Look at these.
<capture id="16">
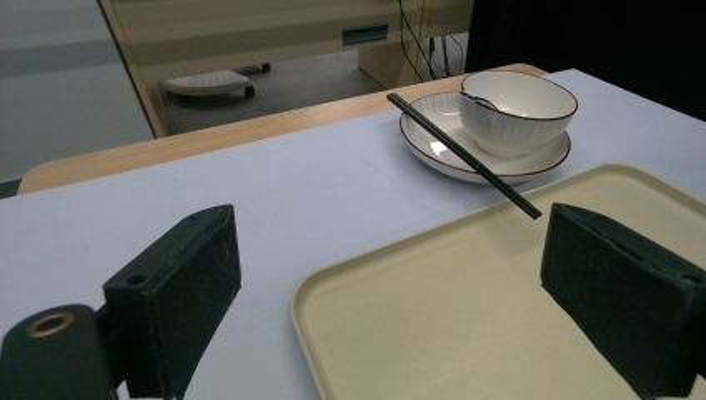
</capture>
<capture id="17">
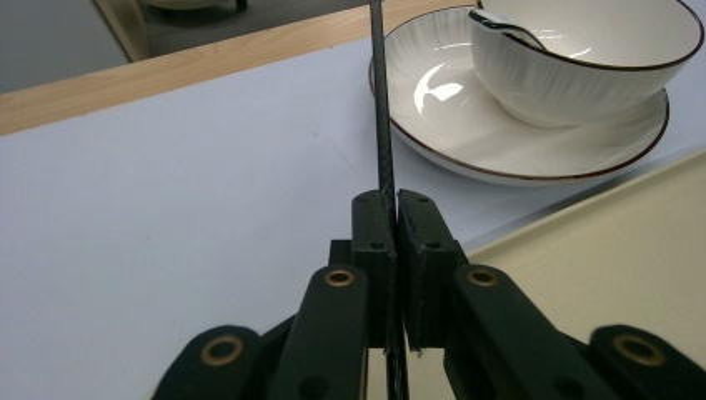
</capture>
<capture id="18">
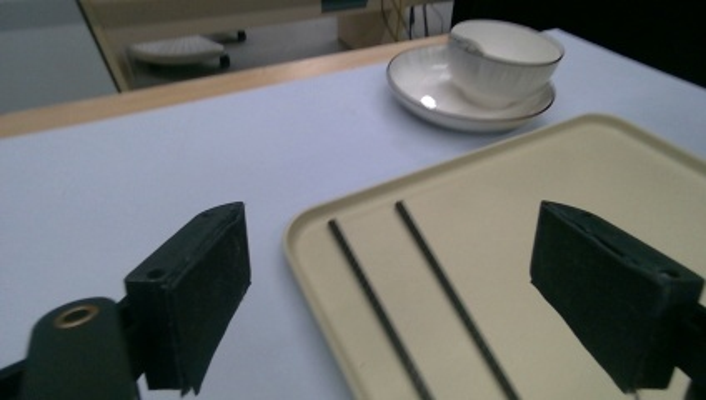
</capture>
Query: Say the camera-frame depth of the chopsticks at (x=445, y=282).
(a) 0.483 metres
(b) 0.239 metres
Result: (b) 0.239 metres
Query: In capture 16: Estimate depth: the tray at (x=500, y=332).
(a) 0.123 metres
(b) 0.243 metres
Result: (b) 0.243 metres
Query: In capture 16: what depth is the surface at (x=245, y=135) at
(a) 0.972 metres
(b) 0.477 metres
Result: (b) 0.477 metres
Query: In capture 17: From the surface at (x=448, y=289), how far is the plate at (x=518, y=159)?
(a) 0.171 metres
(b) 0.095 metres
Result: (a) 0.171 metres
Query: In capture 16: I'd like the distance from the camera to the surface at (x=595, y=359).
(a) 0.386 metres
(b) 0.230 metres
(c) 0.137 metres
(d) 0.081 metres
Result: (b) 0.230 metres
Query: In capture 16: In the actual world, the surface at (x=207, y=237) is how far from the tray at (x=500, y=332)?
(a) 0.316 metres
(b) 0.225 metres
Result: (b) 0.225 metres
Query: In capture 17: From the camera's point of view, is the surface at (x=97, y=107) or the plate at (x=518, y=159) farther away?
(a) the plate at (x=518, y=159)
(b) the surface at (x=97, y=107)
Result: (b) the surface at (x=97, y=107)
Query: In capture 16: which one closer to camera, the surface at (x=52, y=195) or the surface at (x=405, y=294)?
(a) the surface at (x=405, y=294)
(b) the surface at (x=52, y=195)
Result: (a) the surface at (x=405, y=294)
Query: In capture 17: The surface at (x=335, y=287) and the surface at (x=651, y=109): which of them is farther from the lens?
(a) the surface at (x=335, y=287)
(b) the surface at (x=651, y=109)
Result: (b) the surface at (x=651, y=109)
